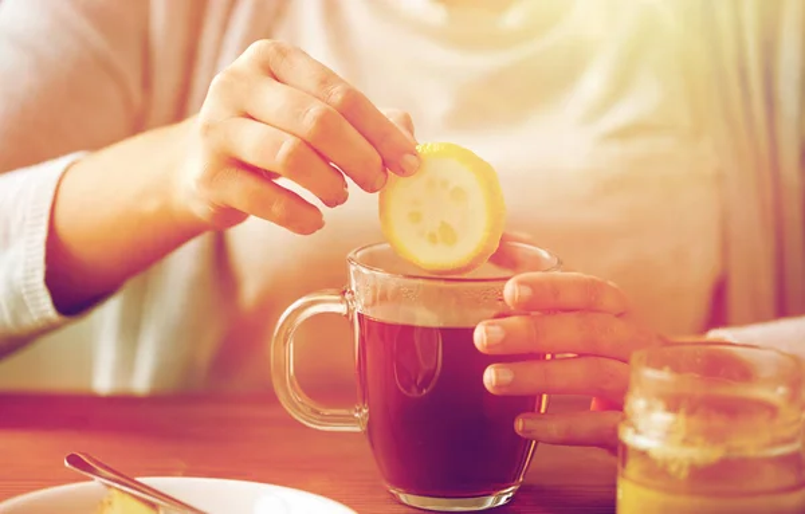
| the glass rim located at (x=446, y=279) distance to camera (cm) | 59.1 |
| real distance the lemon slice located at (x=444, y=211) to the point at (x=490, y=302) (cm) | 4.7 |
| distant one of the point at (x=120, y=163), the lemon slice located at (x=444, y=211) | point at (x=120, y=163) |
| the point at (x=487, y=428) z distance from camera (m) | 0.610 |
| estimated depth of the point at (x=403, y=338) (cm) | 60.7 |
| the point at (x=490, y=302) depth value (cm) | 60.1 |
